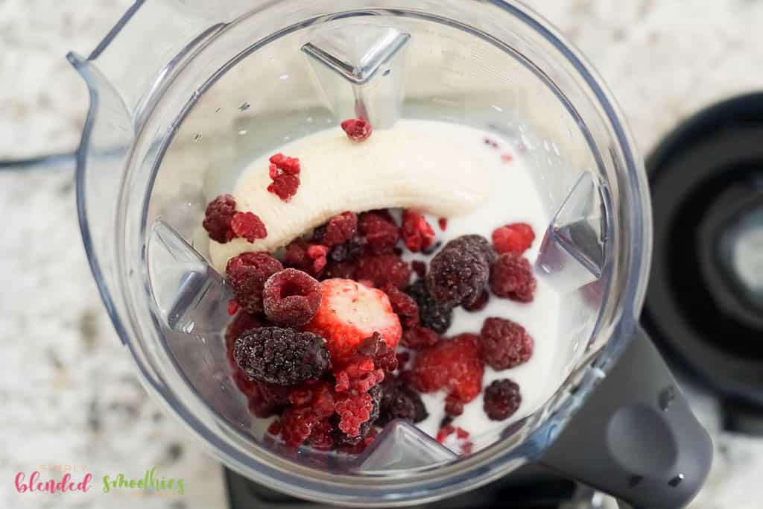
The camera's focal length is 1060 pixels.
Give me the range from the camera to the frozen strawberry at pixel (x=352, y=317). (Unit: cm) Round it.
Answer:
Looks like 37 cm.
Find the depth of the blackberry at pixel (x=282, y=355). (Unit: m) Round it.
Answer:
It's 0.35 m away.
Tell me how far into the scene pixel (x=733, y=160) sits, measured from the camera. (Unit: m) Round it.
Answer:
The camera is 0.45 m from pixel (x=733, y=160).
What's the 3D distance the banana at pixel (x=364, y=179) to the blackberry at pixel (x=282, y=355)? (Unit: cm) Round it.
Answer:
Somewhere around 8 cm.
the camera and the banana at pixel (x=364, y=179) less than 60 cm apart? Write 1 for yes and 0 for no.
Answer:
1
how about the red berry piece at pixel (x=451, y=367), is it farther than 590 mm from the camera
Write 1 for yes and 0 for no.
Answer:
0
